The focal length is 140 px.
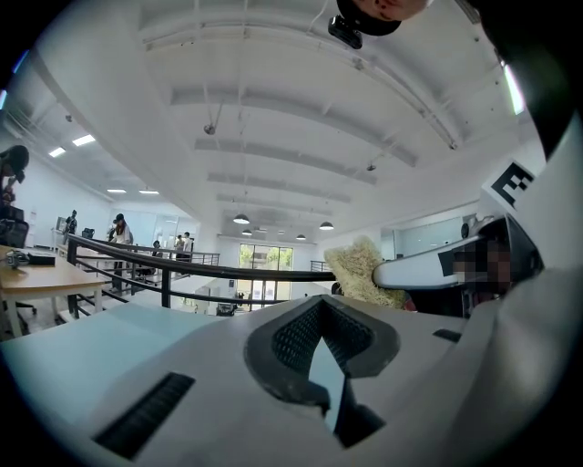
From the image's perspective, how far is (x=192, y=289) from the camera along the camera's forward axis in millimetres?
4305

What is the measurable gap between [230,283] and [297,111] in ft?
26.242

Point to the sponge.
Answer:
(357,270)

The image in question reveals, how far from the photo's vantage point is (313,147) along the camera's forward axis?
3157 mm

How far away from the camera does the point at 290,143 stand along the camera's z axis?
311.8 cm

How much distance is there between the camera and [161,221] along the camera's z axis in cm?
430.8

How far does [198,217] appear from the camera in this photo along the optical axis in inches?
179.83

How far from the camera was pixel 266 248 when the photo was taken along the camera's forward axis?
7.492m

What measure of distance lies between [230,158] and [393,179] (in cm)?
515.7

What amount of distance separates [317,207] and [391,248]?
11.917ft

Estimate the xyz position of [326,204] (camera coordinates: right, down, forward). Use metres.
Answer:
(1.753, -0.977, 6.004)

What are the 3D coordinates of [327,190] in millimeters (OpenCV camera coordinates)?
(1544, -1408, 5106)

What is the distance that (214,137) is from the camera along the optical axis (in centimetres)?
261.2

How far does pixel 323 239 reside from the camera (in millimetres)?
7435

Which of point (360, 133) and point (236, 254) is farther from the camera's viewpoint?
point (236, 254)

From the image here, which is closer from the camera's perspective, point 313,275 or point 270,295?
point 313,275

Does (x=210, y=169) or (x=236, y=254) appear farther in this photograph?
(x=236, y=254)

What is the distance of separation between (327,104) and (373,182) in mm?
3195
